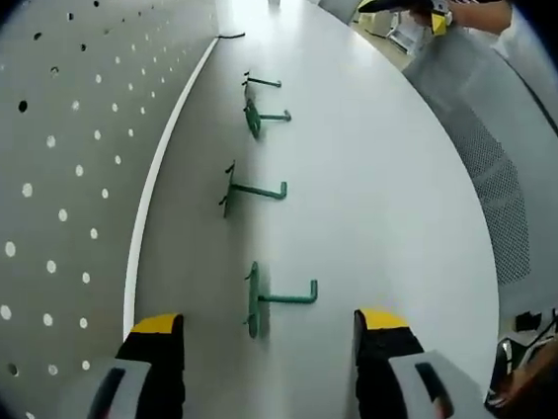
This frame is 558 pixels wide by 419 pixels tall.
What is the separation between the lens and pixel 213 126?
185 mm

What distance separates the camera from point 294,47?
0.947 ft

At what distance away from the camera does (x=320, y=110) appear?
0.665 ft

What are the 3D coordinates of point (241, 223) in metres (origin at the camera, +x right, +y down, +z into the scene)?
(-0.026, 0.010, 0.143)

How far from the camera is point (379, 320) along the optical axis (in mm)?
87

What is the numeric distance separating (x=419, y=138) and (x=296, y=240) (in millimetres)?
197

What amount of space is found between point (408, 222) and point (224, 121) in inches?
7.56

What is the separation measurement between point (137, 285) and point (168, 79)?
0.635 ft

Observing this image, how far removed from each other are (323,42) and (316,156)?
12.96 inches

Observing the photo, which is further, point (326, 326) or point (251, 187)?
point (251, 187)

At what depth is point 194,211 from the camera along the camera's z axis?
14.6 cm

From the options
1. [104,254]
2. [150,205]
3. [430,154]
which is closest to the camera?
[104,254]

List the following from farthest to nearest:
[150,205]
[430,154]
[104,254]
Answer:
[430,154] → [150,205] → [104,254]

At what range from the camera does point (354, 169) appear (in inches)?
6.66

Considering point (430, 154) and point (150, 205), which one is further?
point (430, 154)

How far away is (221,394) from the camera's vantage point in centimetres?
9.1

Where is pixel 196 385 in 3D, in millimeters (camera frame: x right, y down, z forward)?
(-52, 115, 92)

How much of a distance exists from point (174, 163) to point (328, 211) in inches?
5.33

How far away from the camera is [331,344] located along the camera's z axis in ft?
0.362

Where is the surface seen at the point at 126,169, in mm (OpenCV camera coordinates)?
(-107, -30, 118)

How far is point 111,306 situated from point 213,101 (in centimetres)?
21.9

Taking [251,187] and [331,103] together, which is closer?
[251,187]

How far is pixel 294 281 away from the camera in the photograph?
12.8cm
